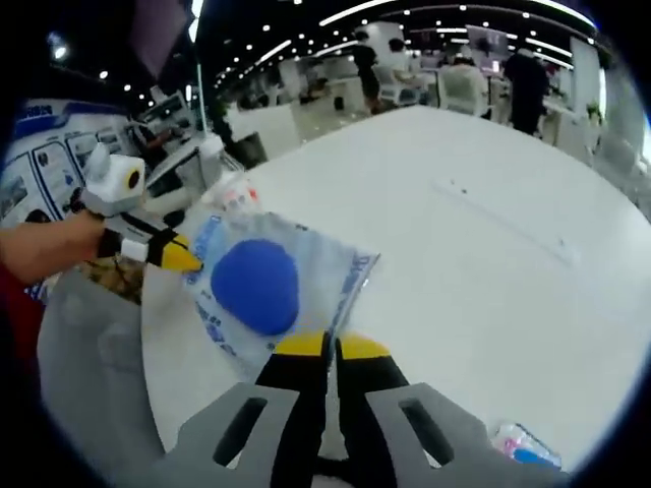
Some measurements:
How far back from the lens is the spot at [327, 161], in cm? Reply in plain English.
In camera coordinates, the spot at [327, 161] has a depth of 50.4 cm.
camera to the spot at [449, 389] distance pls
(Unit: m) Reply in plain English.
Looking through the camera, the spot at [449, 389] is about 0.134 m away.
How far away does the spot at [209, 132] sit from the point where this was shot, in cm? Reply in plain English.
The spot at [209, 132] is at a depth of 54.6 cm.
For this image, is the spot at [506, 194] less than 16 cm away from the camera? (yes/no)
No
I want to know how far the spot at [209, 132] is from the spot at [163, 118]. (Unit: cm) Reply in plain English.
A string stretched from the spot at [209, 132] to the spot at [163, 118] would measure 440.5 cm.
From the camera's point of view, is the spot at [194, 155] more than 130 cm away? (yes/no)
No
